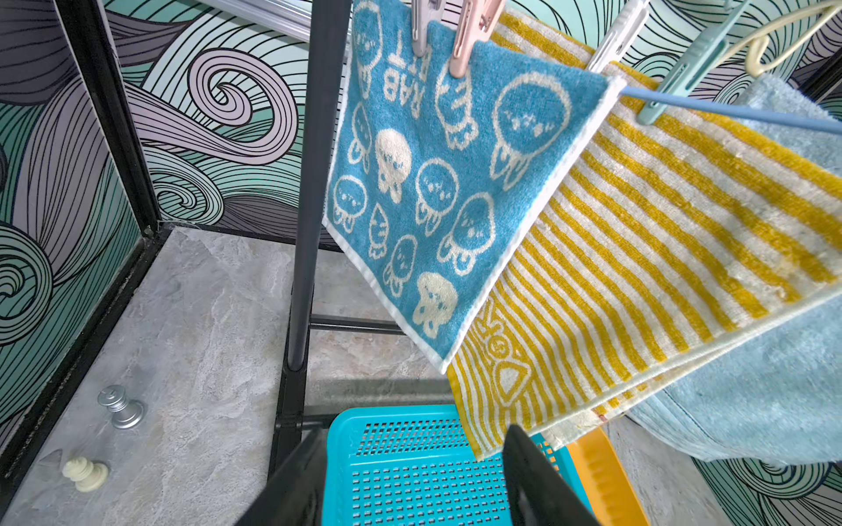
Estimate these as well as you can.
<question>In this wrist-cam shot, is the bunny towel at column 433, row 182 on the left or the right side of the fingers?
[a] right
[b] left</question>
<answer>[a] right</answer>
<question>Please estimate how far the bunny towel at column 433, row 182 lies ahead of the gripper tips along its pointing axis.
[a] 8in
[b] 4in</question>
<answer>[a] 8in</answer>
